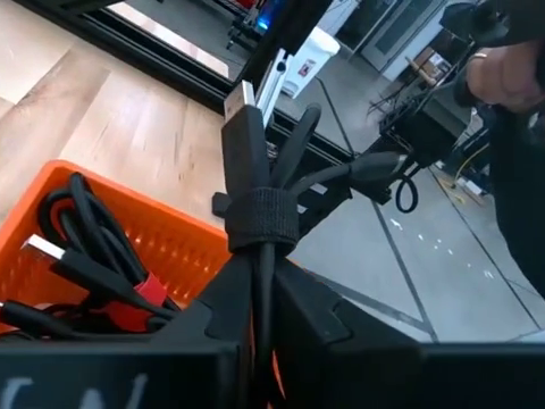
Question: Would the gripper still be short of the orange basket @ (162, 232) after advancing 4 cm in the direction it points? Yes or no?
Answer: Yes.

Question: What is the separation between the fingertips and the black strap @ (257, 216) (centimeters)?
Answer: The Euclidean distance from the gripper fingertips to the black strap @ (257, 216) is 1.8 cm.

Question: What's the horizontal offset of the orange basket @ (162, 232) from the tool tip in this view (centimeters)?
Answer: Laterally, the orange basket @ (162, 232) lies away from the gripper tips by 4.4 cm to the left.

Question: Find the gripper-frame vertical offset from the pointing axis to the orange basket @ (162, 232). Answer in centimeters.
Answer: For the arm to point straight at the orange basket @ (162, 232), its up/down shift in the gripper's own frame is 2.3 cm down.

